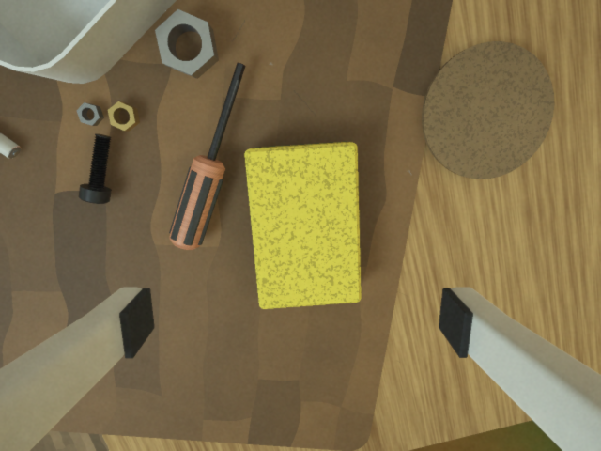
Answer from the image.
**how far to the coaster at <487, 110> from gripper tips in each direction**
Right 13.0 centimetres, up 6.7 centimetres and forward 15.4 centimetres.

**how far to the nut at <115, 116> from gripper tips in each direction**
Left 11.9 centimetres, up 6.3 centimetres and forward 14.7 centimetres.

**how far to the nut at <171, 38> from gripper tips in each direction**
Left 7.7 centimetres, up 11.0 centimetres and forward 14.3 centimetres.

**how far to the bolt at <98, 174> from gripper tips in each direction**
Left 13.2 centimetres, up 2.6 centimetres and forward 13.8 centimetres.

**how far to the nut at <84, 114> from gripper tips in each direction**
Left 14.0 centimetres, up 6.5 centimetres and forward 14.7 centimetres.

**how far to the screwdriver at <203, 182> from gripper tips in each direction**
Left 6.1 centimetres, up 2.2 centimetres and forward 13.0 centimetres.

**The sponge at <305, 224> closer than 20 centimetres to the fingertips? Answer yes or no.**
Yes.

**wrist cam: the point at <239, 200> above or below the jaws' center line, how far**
Up 0.5 centimetres.

